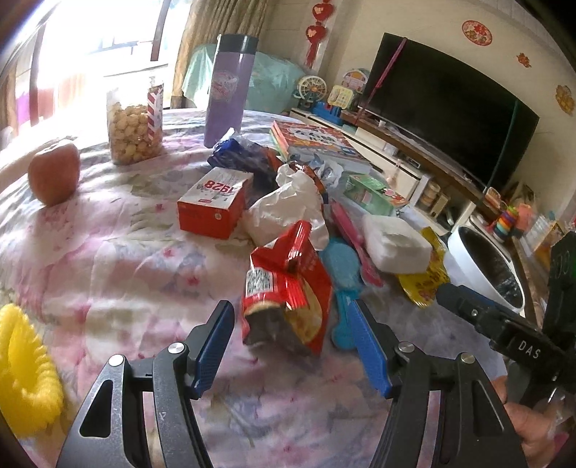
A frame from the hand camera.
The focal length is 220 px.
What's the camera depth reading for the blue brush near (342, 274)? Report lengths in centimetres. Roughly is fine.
About 19 cm.
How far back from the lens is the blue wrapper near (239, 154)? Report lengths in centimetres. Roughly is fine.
About 24 cm.
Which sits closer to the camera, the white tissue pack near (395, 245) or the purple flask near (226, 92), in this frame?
The white tissue pack.
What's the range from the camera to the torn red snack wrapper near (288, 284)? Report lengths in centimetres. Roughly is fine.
About 13 cm.
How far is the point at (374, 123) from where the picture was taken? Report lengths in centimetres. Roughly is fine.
About 129 cm.
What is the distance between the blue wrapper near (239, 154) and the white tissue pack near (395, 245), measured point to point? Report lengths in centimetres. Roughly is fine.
About 19 cm.
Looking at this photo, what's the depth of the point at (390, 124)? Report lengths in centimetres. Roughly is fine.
About 127 cm.
